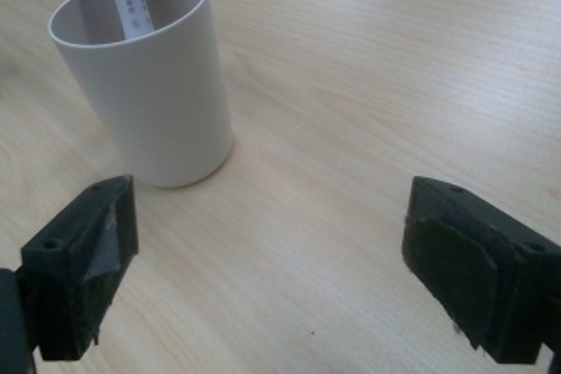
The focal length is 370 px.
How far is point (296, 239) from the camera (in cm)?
18.7
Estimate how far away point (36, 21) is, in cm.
42.3
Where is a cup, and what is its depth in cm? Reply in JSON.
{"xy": [149, 87], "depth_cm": 16.2}
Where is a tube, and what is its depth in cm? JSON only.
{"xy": [127, 2], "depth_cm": 16.6}
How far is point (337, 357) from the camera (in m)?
0.15
